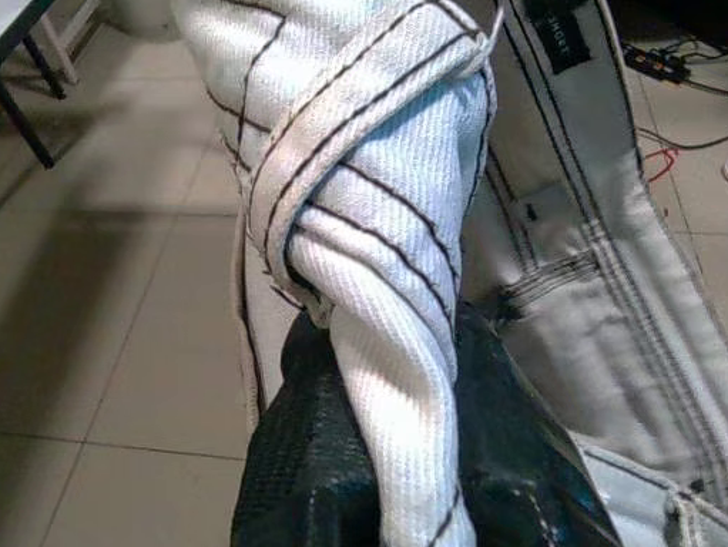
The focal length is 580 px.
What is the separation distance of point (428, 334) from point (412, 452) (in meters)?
0.012

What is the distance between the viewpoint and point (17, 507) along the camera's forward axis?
882mm

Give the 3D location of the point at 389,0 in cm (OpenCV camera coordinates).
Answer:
(0.3, -3.3, 6.9)

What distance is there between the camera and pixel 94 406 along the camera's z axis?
966mm

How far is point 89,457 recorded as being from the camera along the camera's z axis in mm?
919

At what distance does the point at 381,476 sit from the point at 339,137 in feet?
0.113

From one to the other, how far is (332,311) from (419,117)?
23mm

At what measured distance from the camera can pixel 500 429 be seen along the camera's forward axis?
5.9 cm

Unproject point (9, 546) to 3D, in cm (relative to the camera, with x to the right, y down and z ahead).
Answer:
(-54.5, 41.9, 85.5)

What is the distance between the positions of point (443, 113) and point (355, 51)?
1.2cm

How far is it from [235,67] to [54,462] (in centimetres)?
103.3

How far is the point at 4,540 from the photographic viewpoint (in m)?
0.859

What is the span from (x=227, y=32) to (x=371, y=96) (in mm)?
25

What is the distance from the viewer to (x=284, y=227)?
62 millimetres

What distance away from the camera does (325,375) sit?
6.4 centimetres

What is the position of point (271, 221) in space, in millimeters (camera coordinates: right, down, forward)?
(-10, -6, 63)

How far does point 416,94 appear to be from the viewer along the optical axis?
0.063 metres

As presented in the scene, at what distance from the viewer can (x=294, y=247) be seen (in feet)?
0.206
